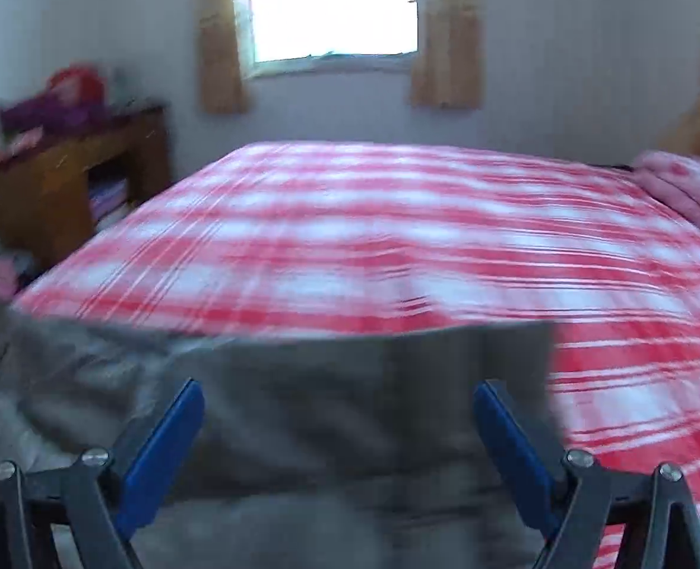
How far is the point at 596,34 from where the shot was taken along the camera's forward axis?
1.30m

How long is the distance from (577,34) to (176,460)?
230.4 centimetres

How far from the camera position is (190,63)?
1717 mm

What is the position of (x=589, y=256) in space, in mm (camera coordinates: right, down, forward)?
(374, -42, 472)

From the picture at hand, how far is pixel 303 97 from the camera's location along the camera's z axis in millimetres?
1813

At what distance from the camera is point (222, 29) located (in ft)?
5.06

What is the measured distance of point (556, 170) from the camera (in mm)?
962

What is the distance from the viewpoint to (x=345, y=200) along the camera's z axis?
67.4cm

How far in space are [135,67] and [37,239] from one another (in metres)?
1.32

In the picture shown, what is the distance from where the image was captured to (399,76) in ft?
5.59

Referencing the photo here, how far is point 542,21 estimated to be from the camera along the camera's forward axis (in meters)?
1.35

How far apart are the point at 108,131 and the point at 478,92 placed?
1.91 metres

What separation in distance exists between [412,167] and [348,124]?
115.4cm

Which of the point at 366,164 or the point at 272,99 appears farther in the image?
the point at 272,99

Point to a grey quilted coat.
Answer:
[322,412]

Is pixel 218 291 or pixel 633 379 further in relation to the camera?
pixel 218 291

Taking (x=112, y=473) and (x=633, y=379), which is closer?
(x=112, y=473)

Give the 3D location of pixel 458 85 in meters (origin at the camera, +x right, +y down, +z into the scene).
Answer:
(0.567, -1.016, 1.597)

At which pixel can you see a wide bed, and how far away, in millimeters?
[405,258], 467 millimeters
